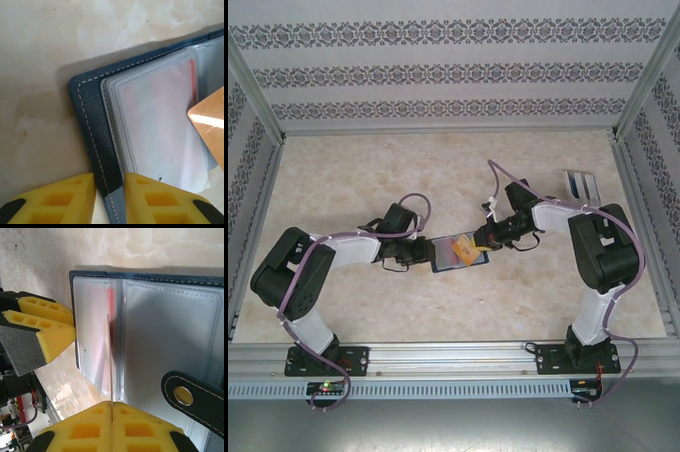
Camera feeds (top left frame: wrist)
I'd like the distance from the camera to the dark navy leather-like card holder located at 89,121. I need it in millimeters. Roughly 81 mm from the viewpoint.
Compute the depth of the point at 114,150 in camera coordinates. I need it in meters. The point at 114,150 sits about 0.089 m away.
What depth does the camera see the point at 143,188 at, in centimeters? The camera is 7.2 cm from the point at 143,188.
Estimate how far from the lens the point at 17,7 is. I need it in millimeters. About 62 mm.
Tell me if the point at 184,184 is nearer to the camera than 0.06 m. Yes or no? no
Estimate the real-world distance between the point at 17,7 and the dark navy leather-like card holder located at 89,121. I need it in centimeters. I get 5.0 cm.
